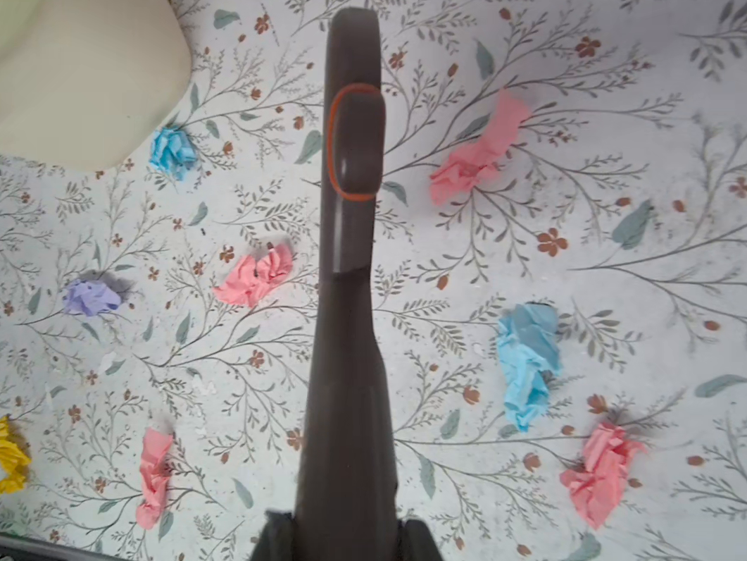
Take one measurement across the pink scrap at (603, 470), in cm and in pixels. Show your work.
Physical size: about 5.2 cm
Opposite edges: (575, 508), (627, 439)
Size in pixels = sqrt((627 - 575)^2 + (508 - 439)^2) = 86 px
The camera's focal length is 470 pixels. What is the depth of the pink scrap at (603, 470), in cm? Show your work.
Distance = focal length * physical size / size in pixels = 470 * 5.2 / 86 = 28.4 cm
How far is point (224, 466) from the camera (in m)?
0.432
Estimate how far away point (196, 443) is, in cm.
44.7
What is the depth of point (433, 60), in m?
0.369
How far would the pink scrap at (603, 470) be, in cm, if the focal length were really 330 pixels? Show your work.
Distance = focal length * physical size / size in pixels = 330 * 5.2 / 86 = 20.0 cm
